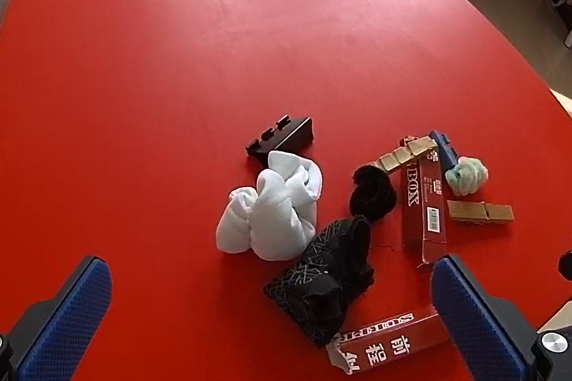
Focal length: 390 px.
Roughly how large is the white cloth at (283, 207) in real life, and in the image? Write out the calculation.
Actual size: about 4.8 cm
Opposite edges: (229, 197), (316, 214)
Apparent size = sqrt((316 - 229)^2 + (214 - 197)^2) = 89 px
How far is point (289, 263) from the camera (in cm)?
20.6
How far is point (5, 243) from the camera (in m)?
0.19
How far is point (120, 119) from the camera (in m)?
0.25
